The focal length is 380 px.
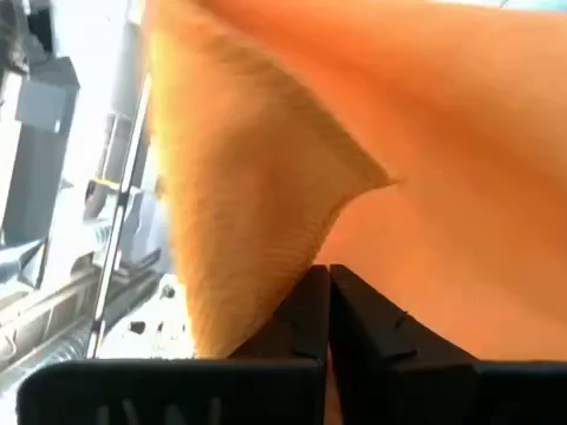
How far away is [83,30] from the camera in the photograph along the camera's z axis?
2.571 m

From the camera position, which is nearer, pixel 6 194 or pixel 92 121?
pixel 6 194

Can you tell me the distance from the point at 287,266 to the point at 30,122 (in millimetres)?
2822

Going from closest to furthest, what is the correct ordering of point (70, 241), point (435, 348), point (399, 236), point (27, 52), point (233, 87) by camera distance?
point (435, 348) < point (233, 87) < point (399, 236) < point (27, 52) < point (70, 241)

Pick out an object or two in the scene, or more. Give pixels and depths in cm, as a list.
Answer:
- orange towel [269,278]: 8.7 cm

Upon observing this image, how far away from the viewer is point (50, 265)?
8.798 ft

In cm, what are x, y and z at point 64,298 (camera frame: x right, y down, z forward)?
(-160.0, 62.6, 281.6)

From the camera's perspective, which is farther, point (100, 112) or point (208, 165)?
point (100, 112)

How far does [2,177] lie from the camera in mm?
2301

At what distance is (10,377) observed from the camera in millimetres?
2511

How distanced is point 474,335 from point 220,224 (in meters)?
0.096

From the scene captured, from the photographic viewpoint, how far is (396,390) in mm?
56

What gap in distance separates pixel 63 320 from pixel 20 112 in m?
1.484

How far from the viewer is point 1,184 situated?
2.301m

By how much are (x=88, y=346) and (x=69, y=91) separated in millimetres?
1939

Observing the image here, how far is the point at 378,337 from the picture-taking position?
6.4 centimetres

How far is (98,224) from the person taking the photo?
3.007 m

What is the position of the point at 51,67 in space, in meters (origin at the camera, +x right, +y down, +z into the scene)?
(-1.453, -0.907, 2.426)
